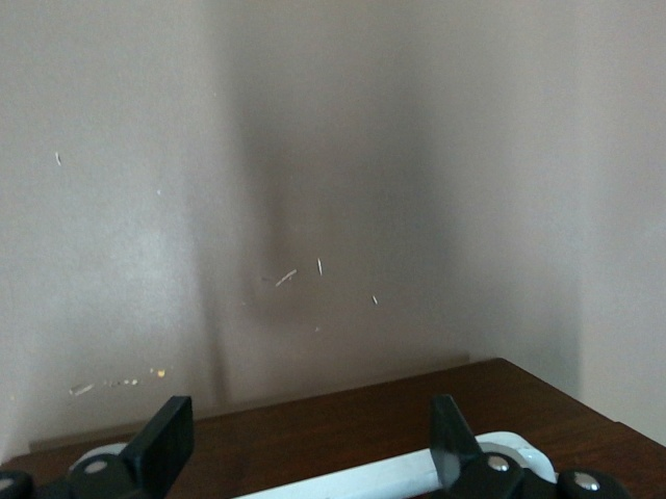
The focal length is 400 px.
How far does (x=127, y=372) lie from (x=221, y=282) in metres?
0.081

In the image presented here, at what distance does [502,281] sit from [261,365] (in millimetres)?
191

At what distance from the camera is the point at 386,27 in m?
0.268

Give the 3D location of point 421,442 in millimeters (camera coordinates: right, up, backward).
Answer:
(47, -102, -218)

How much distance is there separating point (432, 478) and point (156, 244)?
199 mm

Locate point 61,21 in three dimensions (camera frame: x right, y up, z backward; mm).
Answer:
(-154, 131, -224)

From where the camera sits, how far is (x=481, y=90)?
0.290 m

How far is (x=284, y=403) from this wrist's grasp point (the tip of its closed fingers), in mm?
114

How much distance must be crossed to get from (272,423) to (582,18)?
1.201 feet

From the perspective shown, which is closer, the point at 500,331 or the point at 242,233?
the point at 242,233

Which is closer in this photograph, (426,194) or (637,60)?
(426,194)

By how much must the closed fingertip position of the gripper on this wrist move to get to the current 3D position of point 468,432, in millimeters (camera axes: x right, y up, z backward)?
(50, 8, 43)

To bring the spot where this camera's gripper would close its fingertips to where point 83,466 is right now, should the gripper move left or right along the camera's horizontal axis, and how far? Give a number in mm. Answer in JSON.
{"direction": "left", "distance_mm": 55}

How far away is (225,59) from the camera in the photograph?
0.810 feet

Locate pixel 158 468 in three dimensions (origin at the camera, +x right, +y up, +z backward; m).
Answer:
(-0.054, -0.066, -0.122)

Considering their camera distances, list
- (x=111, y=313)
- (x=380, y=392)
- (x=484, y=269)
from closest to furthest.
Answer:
1. (x=111, y=313)
2. (x=380, y=392)
3. (x=484, y=269)

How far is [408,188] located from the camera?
28.5cm

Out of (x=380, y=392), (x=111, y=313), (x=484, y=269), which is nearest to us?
(x=111, y=313)

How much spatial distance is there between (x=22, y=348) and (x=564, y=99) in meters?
0.408

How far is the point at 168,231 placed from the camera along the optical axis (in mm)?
250

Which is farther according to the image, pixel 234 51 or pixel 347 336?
pixel 347 336

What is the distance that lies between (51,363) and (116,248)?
3.13 inches

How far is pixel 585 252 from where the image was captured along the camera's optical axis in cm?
32.8

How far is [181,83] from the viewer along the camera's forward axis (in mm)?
243

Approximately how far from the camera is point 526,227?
1.023 ft

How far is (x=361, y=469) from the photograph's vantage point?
180 mm

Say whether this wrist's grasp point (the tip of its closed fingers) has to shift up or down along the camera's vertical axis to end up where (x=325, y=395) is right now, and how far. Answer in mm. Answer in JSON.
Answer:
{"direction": "down", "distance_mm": 35}
